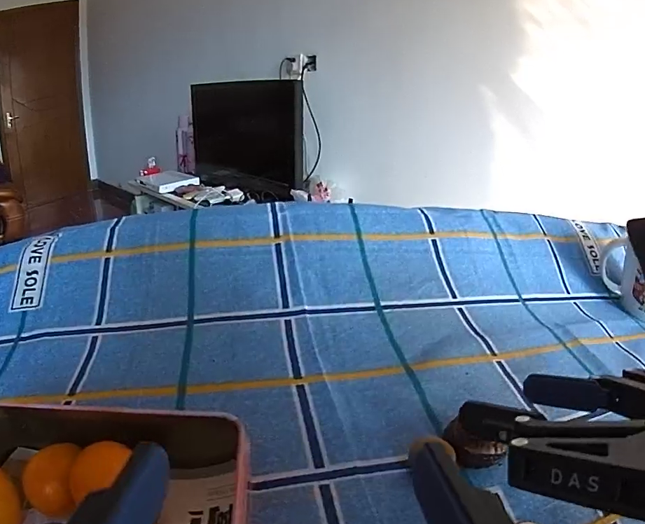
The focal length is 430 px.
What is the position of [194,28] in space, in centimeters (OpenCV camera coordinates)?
(-68.6, -137.2, 212.3)

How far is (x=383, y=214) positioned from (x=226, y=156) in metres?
1.63

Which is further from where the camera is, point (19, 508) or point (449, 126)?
point (449, 126)

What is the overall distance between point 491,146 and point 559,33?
427 mm

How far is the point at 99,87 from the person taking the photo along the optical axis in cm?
340.9

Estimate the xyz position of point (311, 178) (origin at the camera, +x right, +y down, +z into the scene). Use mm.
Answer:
(-43, -344, 1749)

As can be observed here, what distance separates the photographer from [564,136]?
3.413 feet

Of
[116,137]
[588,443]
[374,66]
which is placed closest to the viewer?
[588,443]

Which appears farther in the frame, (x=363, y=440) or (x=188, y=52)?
(x=188, y=52)

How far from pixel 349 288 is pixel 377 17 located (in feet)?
4.42

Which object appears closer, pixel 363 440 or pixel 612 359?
pixel 363 440

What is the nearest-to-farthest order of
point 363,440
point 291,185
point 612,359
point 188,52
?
point 363,440, point 612,359, point 291,185, point 188,52

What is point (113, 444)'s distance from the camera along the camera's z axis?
0.16 metres

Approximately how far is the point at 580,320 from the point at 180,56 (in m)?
2.58

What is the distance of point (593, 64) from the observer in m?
0.91

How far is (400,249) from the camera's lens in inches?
16.17

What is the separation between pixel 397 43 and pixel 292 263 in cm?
126.3

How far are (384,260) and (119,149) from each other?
3.59 metres

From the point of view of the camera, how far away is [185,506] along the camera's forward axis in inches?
6.93

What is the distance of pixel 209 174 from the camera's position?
206.4 cm

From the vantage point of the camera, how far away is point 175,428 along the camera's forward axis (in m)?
0.18

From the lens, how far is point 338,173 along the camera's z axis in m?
1.70

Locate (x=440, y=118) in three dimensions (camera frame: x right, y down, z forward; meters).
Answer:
(0.386, -0.480, 1.315)
